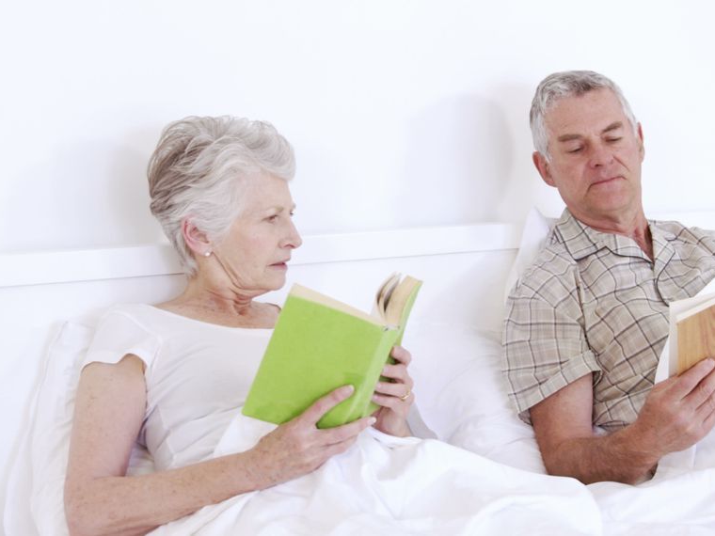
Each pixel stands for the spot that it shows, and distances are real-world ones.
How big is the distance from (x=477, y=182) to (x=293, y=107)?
44cm

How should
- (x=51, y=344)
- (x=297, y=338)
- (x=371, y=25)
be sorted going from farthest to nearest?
(x=371, y=25)
(x=51, y=344)
(x=297, y=338)

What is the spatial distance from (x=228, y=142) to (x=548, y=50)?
0.85 meters

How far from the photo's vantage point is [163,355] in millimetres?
1457

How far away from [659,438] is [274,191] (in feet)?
2.43

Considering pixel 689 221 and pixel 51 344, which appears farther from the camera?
pixel 689 221

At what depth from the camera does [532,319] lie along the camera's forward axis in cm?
163

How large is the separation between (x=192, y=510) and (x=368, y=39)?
3.31ft

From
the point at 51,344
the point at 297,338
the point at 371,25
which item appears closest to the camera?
the point at 297,338

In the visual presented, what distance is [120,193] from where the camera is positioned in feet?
5.57

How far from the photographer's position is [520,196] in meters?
2.01

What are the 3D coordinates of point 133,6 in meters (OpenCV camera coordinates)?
(-0.41, -0.48, 1.68)

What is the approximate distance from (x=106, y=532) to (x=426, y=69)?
1.11 meters

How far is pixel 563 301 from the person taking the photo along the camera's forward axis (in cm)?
166

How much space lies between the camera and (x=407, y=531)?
3.86 feet

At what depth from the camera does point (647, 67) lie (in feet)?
6.92

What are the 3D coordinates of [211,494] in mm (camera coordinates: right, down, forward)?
(-205, 318, 1299)

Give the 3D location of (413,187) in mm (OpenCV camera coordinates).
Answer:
(118, -169, 1919)

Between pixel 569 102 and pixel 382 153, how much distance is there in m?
0.39

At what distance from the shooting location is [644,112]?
2.11 m

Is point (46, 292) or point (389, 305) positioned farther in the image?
point (46, 292)

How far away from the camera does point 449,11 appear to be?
75.7 inches
